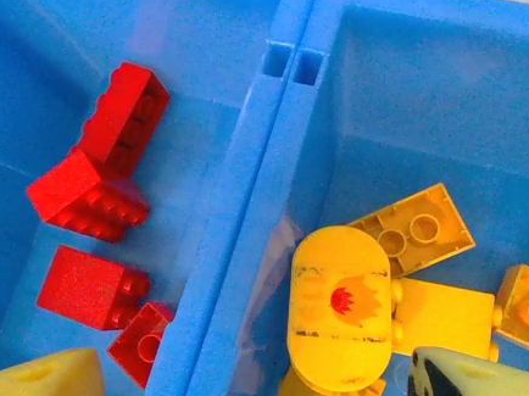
If you ran np.flipud on the photo, which side would the red lego @ (134,350) appear on, right or left?
Options: right | left
Answer: left
Sorting the image centre and the red lego @ (134,350) by x descending, which comes first, the object or the centre?
Options: the object | the centre
Answer: the centre
